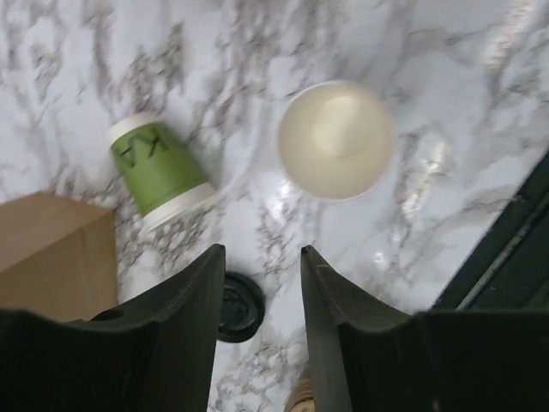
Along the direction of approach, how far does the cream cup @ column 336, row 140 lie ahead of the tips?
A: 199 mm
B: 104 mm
A
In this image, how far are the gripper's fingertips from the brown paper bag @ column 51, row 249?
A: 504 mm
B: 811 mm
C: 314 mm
C
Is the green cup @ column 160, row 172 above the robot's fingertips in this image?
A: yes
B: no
A
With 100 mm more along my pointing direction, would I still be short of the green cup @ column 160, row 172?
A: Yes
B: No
A
